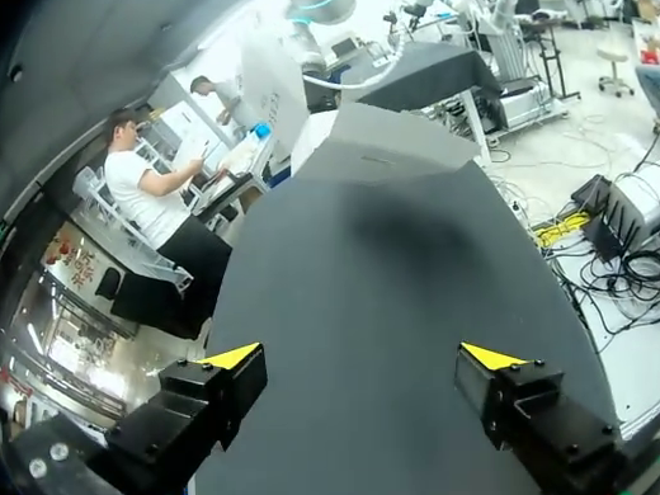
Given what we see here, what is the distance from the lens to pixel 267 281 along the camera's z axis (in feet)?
1.95

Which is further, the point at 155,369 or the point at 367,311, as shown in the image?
the point at 155,369

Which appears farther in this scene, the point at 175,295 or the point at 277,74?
the point at 175,295

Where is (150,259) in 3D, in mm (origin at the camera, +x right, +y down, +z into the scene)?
(-2140, 119, 2648)

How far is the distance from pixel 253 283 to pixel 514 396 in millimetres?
622

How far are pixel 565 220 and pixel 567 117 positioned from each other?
1056mm

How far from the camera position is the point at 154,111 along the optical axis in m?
2.85

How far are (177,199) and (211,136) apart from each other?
3118mm

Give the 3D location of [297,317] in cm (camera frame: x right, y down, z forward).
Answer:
(-5.9, 12.4, 46.2)

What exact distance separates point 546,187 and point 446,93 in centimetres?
71.9

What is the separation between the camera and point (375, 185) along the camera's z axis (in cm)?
56.7

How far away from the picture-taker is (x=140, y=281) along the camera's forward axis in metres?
1.55

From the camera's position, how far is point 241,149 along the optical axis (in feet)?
5.82

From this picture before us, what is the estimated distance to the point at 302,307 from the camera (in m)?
0.47

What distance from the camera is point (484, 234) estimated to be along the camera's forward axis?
0.34m

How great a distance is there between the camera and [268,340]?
18.58 inches

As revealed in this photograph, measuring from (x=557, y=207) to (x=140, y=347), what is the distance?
4836 mm

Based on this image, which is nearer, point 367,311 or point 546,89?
point 367,311

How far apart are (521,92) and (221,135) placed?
4198 mm

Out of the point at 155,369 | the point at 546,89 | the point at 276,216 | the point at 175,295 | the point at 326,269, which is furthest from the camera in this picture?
the point at 155,369

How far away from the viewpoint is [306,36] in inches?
15.15

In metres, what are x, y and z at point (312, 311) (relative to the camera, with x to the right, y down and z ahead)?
(-0.030, 0.109, 0.449)

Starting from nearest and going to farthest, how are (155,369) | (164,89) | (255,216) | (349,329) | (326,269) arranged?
1. (349,329)
2. (326,269)
3. (255,216)
4. (155,369)
5. (164,89)
